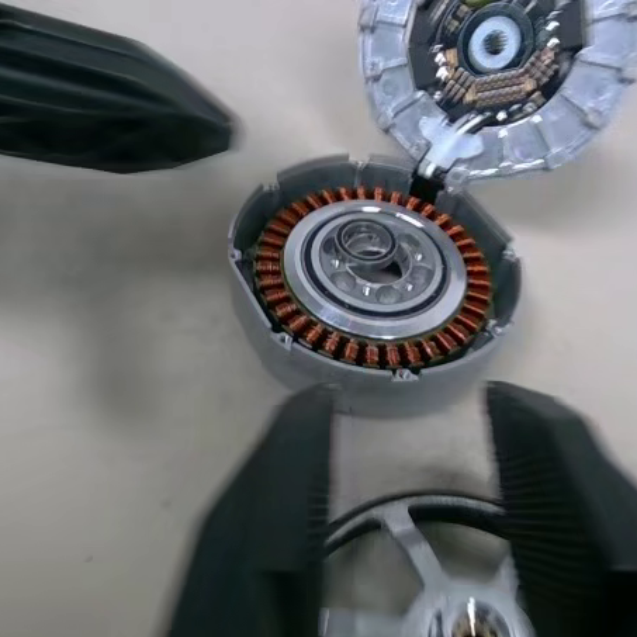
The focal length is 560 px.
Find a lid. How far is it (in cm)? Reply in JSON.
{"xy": [487, 87], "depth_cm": 19.2}
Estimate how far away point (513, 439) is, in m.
0.09
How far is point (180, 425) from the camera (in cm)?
16.2
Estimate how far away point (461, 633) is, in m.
0.12
